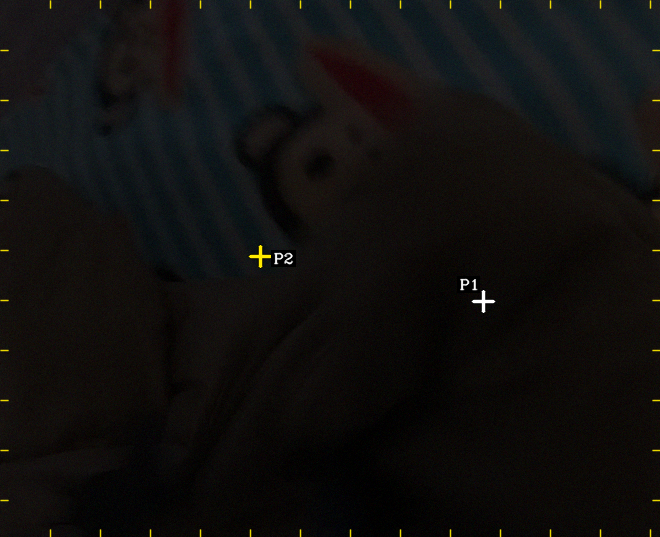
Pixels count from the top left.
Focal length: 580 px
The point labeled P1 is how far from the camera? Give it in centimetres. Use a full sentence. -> The camera sees the point labeled P1 at a depth of 9.3 cm.
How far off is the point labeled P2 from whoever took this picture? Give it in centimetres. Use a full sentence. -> The distance between the lens and the point labeled P2 is 20.8 cm.
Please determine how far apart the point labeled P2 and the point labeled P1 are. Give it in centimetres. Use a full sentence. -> The segment joining the point labeled P2 and the point labeled P1 has a length of 12.7 cm.
